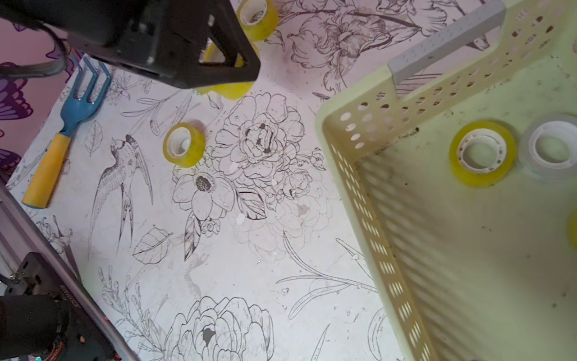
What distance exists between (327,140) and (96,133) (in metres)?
0.383

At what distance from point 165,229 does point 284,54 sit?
23.5 centimetres

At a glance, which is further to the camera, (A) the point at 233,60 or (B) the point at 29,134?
(B) the point at 29,134

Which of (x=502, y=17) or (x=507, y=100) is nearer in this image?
(x=502, y=17)

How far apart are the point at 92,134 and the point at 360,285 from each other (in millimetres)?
424

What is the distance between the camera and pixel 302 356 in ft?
0.867

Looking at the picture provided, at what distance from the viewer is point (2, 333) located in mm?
321

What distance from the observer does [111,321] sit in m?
0.368

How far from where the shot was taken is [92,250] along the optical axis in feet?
1.348

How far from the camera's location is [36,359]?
0.377 m

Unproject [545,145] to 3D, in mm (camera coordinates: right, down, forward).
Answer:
(207, -27, 226)

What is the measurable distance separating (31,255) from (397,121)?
49.0cm

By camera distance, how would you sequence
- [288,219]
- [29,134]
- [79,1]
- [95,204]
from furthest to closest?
[29,134], [95,204], [288,219], [79,1]

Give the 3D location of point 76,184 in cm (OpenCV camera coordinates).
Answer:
(-28.8, 0.8, 45.7)

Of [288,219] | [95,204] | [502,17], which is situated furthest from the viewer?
[95,204]

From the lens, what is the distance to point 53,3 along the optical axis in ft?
0.483

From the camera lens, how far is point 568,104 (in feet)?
0.752

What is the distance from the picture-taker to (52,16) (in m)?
0.151

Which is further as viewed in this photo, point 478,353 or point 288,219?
point 288,219

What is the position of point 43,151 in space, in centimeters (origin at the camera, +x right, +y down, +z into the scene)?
(-36.0, -3.7, 50.2)

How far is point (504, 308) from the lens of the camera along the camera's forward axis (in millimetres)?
209

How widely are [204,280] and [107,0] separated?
9.72 inches

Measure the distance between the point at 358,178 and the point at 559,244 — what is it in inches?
6.47
